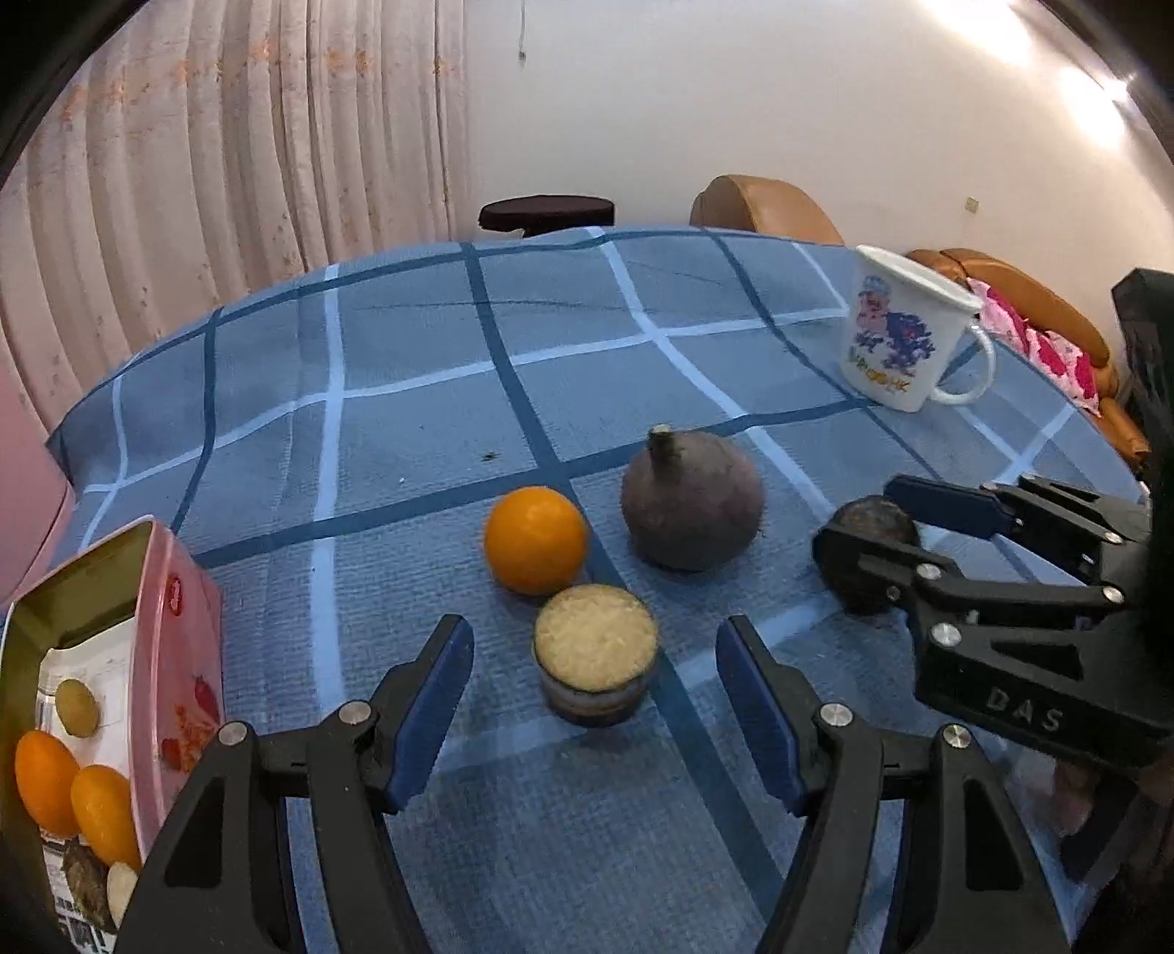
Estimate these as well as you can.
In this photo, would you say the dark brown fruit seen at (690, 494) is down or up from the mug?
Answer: Down
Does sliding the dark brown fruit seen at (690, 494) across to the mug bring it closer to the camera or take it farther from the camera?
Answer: Farther
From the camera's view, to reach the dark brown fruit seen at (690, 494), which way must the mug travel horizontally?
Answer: Left
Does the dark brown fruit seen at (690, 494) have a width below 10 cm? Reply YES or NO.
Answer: YES
